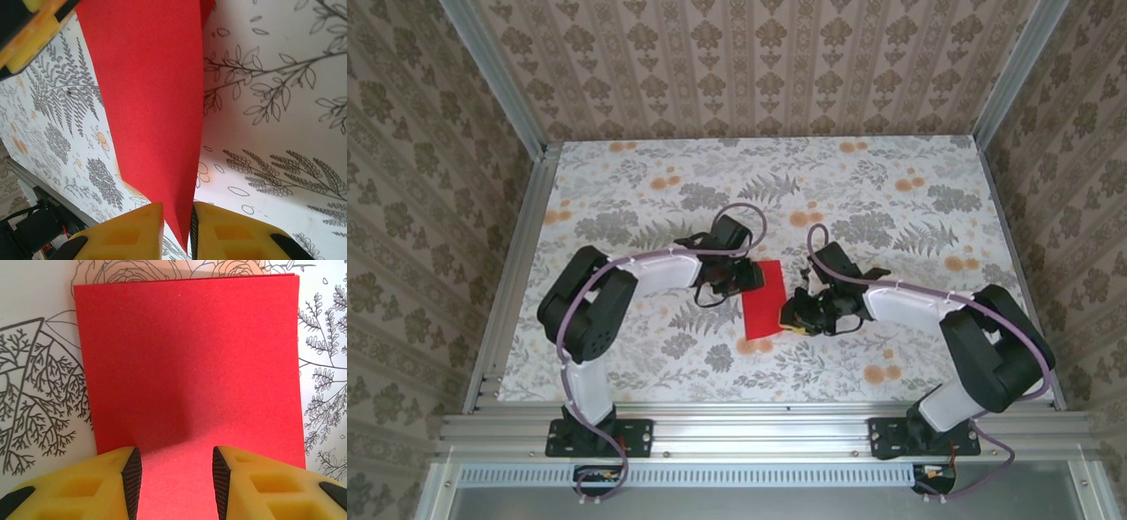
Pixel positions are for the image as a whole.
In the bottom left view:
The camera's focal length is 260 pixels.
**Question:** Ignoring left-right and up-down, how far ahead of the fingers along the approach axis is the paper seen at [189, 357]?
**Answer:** 1.5 centimeters

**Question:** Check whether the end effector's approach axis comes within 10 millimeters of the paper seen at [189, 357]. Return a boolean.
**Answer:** false

